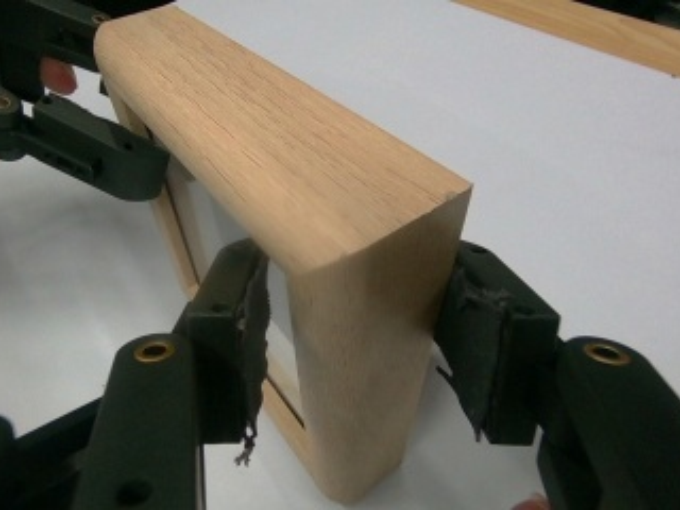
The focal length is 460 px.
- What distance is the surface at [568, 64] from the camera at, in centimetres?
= 31.4
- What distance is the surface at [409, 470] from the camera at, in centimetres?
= 16.2
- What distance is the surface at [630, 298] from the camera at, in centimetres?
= 19.9
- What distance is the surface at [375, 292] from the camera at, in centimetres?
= 7.3
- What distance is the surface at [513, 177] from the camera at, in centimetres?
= 25.0
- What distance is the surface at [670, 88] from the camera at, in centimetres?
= 28.8
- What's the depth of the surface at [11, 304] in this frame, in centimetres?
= 22.2
